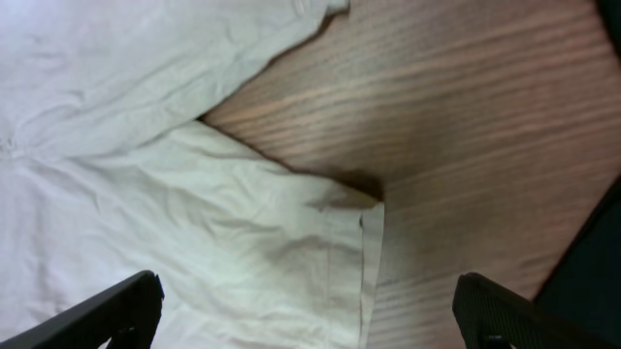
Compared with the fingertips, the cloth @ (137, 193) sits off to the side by 16 centimetres left.
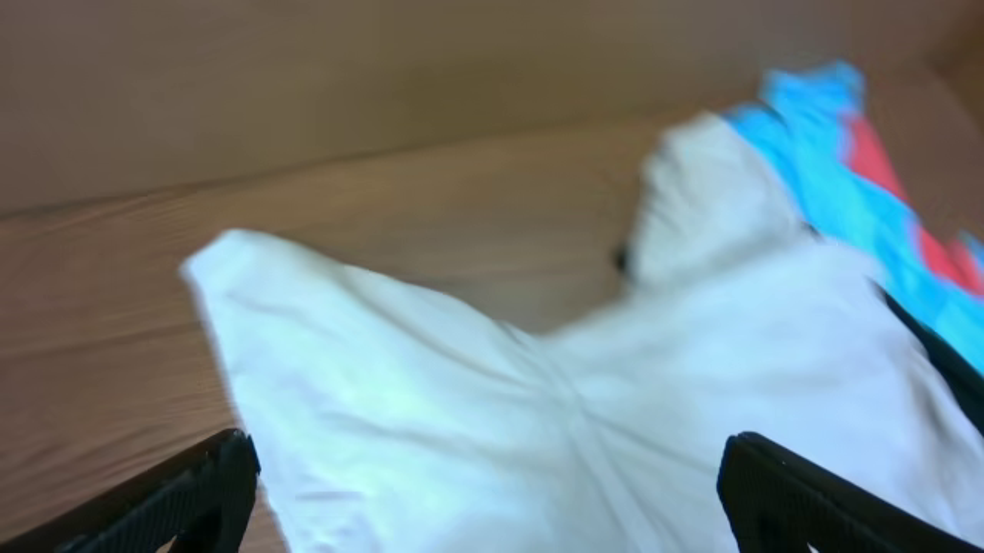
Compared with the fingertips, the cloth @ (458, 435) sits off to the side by 3 centimetres left.
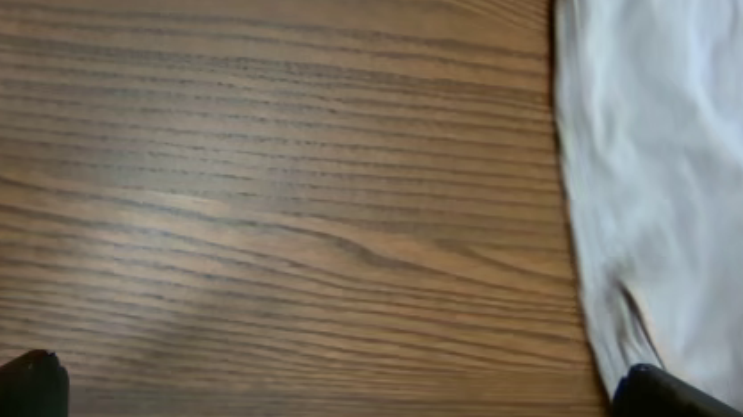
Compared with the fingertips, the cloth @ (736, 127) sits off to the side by 25 centimetres right.
